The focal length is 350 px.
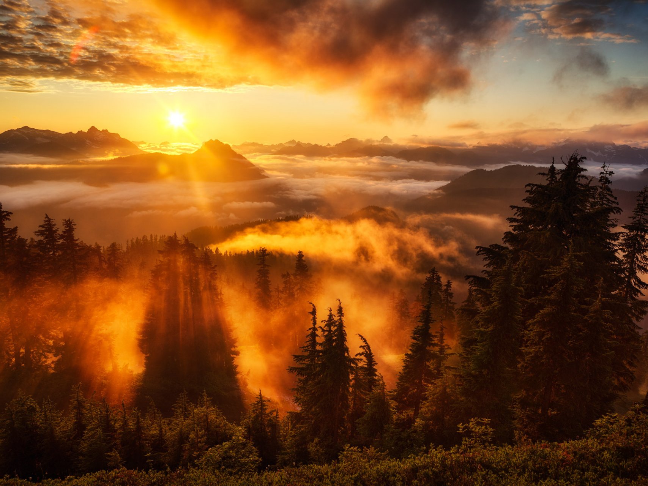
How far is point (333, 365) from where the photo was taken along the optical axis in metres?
20.7

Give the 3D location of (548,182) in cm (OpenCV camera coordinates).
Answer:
(1453, -389, 2211)

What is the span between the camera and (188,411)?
20445 mm

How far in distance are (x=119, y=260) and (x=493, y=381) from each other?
182 feet

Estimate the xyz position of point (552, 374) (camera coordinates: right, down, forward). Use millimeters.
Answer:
(12017, 6910, 17937)

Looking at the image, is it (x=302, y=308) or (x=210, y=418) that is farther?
(x=302, y=308)

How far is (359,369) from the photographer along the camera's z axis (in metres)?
22.8

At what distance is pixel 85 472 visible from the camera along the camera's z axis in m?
16.2

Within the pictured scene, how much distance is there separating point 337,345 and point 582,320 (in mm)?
13039

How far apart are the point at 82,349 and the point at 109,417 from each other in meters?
21.8

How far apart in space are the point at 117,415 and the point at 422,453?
15513 mm

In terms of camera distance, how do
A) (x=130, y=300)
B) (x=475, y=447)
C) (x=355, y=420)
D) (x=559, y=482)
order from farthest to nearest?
(x=130, y=300) > (x=355, y=420) > (x=475, y=447) > (x=559, y=482)

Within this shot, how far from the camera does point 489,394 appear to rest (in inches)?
702

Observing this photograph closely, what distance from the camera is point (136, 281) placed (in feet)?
236

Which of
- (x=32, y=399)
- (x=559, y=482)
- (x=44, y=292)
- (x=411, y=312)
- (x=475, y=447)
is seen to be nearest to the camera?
(x=559, y=482)

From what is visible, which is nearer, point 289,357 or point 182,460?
point 182,460

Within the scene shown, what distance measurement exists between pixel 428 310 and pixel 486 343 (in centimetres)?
468

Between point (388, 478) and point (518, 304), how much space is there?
1098 cm

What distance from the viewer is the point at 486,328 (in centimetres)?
1859

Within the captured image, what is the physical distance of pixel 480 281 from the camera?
22.1 m

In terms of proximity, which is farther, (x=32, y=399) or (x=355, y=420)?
(x=355, y=420)

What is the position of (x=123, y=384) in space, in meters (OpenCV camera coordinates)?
(-20.95, 14.84, 37.14)

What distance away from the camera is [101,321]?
3699 centimetres
